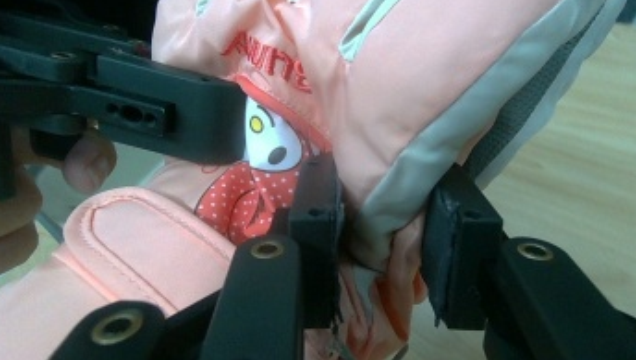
- estimated depth of pixel 254,30: 0.098 m
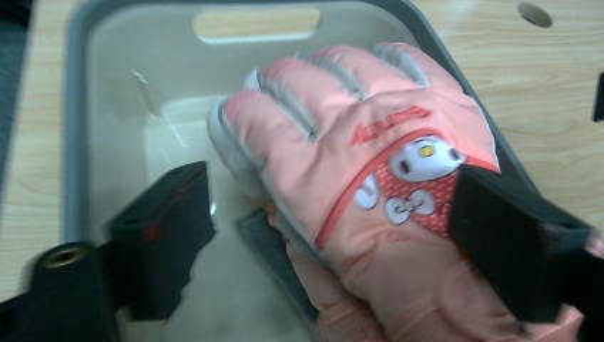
- estimated depth of the glove located at 371,185: 0.109 m
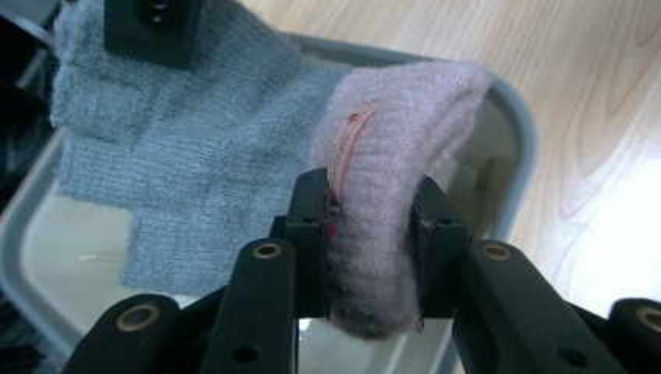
- estimated depth of the grey knitted glove located at 194,170: 0.110 m
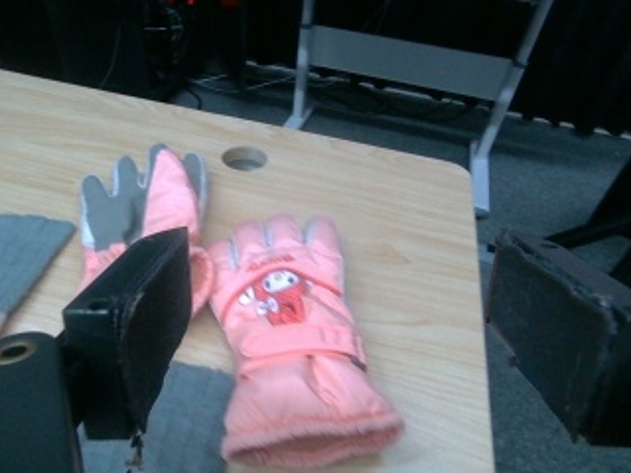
- estimated depth of the cartoon-printed pink glove located at 290,334: 0.244 m
